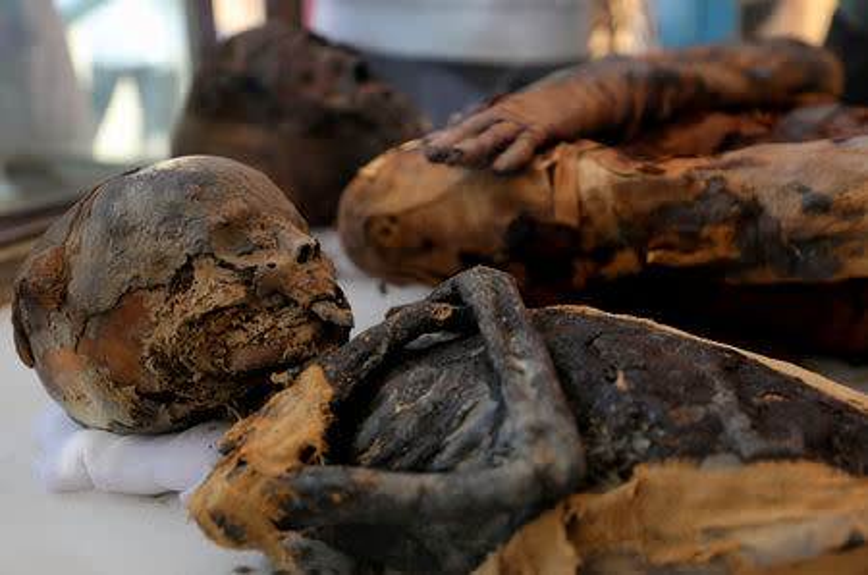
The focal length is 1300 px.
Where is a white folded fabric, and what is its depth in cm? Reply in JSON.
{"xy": [122, 458], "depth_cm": 70.0}
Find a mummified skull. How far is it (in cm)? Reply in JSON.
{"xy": [176, 296], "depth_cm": 67.5}
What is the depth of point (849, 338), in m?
0.79
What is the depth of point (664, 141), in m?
0.91
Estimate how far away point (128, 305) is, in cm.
67.2
